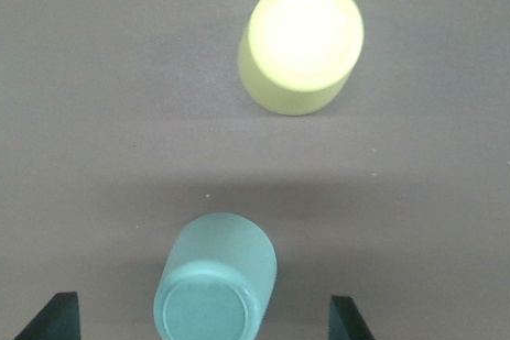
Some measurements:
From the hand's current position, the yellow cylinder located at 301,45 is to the right.
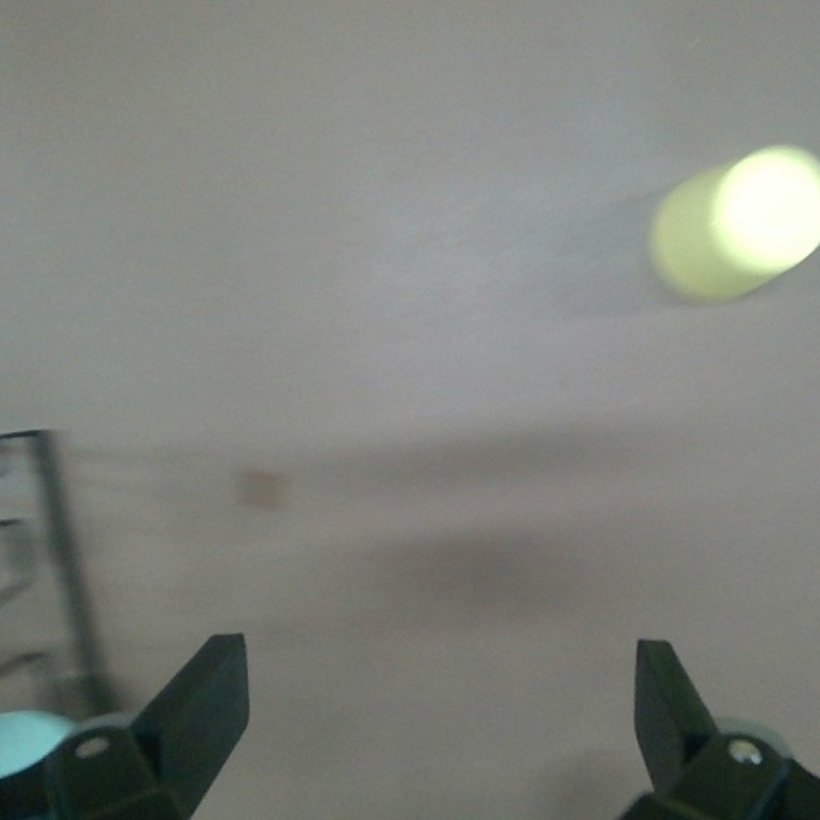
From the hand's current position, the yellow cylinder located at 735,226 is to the right.
